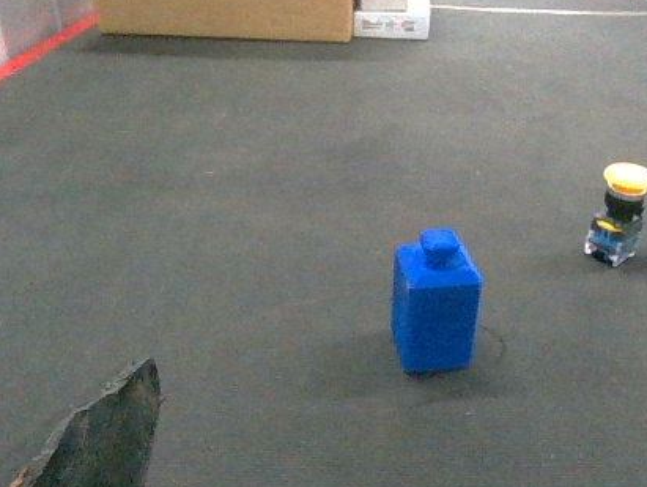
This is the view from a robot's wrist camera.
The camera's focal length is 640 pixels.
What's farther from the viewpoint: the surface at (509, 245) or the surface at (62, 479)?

surface at (509, 245)

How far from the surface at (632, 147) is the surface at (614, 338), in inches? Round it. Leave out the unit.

15

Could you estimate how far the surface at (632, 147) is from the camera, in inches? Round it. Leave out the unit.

29

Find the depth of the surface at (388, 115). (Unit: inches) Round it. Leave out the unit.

33

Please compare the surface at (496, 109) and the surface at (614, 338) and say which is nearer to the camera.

surface at (614, 338)

